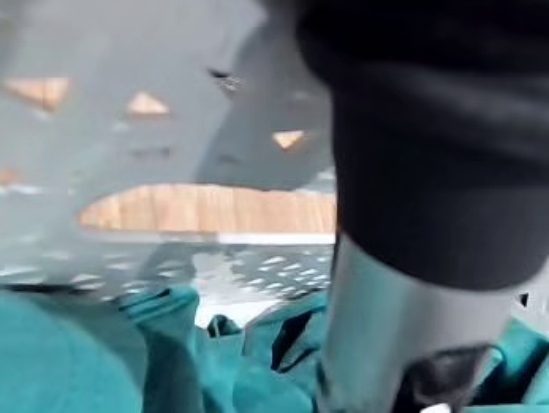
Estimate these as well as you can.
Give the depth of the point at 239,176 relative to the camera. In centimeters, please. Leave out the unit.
9.1

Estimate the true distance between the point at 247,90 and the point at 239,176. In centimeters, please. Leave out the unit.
2.5

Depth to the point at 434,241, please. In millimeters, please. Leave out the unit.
66

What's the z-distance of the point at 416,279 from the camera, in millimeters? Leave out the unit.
72

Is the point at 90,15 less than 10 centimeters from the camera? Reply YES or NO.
YES

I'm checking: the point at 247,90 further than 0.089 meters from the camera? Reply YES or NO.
NO

